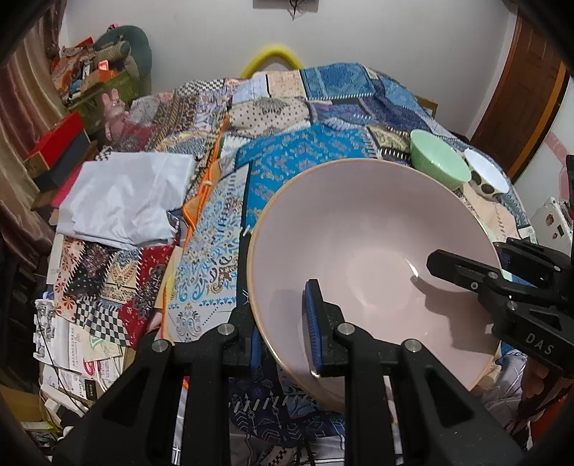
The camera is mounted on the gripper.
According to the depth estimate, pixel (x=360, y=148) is 14.5 in from the camera.
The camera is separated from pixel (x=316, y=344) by 2.8 in.
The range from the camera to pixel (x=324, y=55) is 45.3 in.
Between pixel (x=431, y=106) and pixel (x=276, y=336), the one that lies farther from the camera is pixel (x=431, y=106).
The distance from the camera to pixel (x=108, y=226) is 16.2 in.
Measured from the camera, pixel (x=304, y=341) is 3.8 in away.
